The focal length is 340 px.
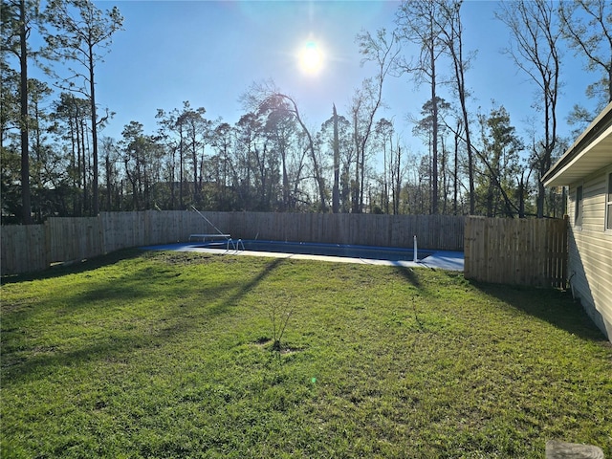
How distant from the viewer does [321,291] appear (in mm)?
6781

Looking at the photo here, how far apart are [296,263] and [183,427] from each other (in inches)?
276

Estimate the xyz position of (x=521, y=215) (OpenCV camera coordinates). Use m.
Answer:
(11.24, -0.72, 17.47)

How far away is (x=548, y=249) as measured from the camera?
690 cm

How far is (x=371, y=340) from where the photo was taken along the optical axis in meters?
4.12

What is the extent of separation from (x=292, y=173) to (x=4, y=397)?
2732 cm

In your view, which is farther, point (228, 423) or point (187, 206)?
point (187, 206)

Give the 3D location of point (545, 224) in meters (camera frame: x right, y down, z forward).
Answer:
(4.88, -0.11, 6.82)

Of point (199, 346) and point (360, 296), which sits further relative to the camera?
point (360, 296)

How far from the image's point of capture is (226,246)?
14484mm

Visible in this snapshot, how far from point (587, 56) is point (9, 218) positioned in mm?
32733

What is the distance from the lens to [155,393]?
2918 millimetres

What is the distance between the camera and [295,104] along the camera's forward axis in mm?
22266

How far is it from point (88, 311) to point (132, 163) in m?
27.3

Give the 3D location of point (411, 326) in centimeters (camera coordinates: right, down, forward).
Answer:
(146, 134, 463)

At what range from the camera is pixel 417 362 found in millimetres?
3506

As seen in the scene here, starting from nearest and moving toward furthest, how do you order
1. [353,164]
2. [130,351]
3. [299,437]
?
[299,437], [130,351], [353,164]

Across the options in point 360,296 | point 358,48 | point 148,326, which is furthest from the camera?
point 358,48

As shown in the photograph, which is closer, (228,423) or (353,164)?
(228,423)

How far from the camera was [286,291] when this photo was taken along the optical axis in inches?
269

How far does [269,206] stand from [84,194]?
44.7 ft

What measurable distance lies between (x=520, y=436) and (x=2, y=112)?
1519cm

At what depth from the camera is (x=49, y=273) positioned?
389 inches
